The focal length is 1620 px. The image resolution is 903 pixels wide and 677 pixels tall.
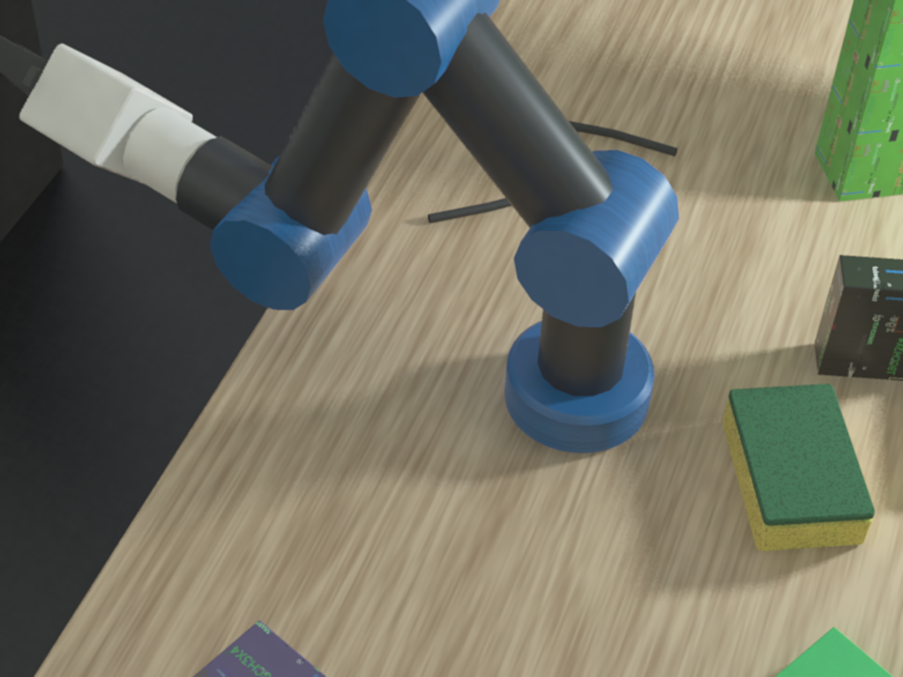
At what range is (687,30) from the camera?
1.297 meters

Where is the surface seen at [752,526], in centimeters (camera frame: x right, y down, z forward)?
(17.8, 11.2, 96.2)

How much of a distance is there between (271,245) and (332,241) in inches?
1.60

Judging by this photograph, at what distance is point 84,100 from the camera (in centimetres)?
99.9

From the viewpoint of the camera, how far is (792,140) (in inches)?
47.61

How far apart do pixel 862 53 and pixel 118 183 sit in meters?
1.358

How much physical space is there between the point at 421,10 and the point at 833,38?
0.575 metres

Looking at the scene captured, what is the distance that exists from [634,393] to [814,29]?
456 millimetres

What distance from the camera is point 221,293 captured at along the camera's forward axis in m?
2.099

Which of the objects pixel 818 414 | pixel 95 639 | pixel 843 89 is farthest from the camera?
pixel 843 89

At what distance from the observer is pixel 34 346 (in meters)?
2.029

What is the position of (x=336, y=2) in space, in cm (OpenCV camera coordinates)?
(-6.0, -17.5, 84.5)

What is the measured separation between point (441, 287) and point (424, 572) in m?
0.230

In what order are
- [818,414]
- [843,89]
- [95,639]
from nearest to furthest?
[95,639] < [818,414] < [843,89]

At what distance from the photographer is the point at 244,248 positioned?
97.0cm

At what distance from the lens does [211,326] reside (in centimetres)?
206.0

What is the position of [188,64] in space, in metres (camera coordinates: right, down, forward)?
(-0.391, -0.407, 2.415)

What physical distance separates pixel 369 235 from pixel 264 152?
119.3 cm

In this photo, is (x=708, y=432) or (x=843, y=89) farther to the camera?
(x=843, y=89)

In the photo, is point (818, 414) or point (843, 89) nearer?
point (818, 414)

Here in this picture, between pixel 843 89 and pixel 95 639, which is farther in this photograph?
pixel 843 89

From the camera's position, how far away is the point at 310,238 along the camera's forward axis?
961 mm

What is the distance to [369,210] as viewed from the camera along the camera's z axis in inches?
39.71
